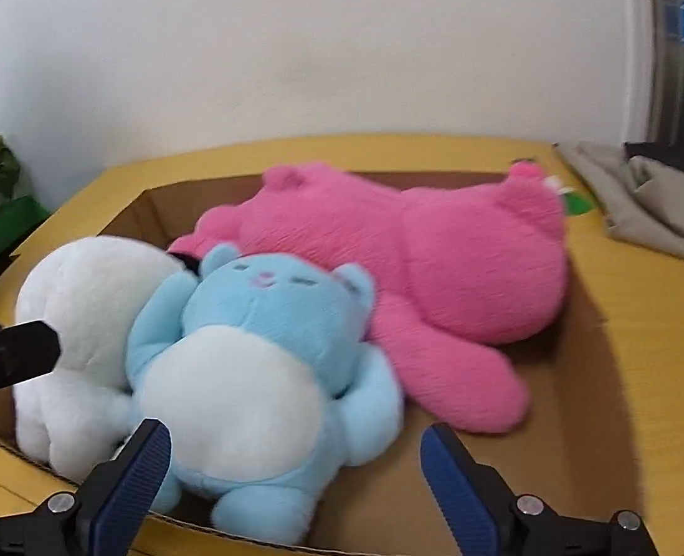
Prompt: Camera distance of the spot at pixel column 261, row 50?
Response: 67.1 centimetres

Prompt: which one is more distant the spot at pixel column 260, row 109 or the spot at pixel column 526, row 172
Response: the spot at pixel column 260, row 109

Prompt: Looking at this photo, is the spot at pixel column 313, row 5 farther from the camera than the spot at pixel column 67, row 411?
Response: yes

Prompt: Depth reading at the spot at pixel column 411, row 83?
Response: 69.8 centimetres

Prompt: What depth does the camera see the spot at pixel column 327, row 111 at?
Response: 75.3 centimetres

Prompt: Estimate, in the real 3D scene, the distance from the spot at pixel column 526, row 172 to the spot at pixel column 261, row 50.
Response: 65.4 centimetres

